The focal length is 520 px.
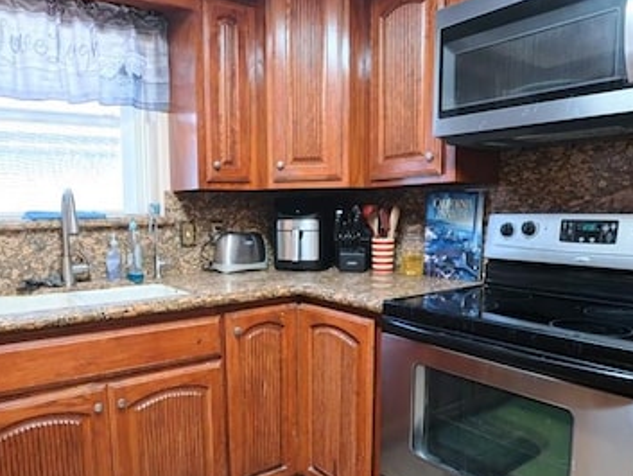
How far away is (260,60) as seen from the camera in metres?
2.23

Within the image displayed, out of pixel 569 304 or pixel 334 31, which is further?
pixel 334 31

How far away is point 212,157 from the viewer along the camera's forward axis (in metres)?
2.19

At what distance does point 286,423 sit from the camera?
6.60 ft

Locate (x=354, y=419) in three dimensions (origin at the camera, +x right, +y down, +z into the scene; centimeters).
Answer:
(13, 64, 180)

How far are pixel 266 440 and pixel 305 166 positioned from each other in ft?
3.69

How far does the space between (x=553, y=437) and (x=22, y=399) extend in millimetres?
1453

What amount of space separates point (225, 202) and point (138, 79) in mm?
660

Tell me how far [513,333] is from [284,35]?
1505 mm

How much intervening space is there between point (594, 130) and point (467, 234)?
0.66 metres

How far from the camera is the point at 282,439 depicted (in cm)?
201

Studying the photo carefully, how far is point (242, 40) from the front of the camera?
223 centimetres

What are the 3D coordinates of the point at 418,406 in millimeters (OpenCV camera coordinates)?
(306, 519, 1589)

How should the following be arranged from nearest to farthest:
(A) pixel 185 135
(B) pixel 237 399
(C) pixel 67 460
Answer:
(C) pixel 67 460 < (B) pixel 237 399 < (A) pixel 185 135

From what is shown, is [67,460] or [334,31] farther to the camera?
[334,31]

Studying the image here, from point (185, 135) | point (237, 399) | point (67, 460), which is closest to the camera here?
point (67, 460)

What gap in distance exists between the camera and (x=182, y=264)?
2.38 m

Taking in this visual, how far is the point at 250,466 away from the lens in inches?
76.0

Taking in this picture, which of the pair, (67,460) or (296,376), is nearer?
(67,460)

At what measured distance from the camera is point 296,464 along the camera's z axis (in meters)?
2.04

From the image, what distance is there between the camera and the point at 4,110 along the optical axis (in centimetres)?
202

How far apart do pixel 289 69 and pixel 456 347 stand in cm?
134

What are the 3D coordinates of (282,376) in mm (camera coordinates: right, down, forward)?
(-138, 538, 1977)
